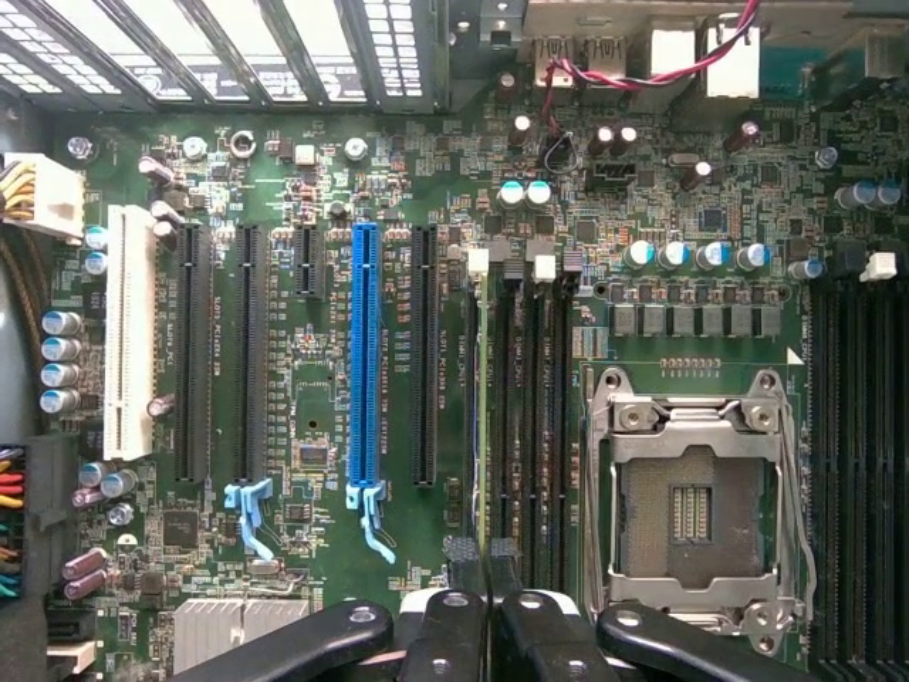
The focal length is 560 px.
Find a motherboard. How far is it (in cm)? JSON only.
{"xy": [443, 337], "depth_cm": 20.4}
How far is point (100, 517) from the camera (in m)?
0.202
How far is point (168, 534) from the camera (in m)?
0.202
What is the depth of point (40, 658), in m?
0.175
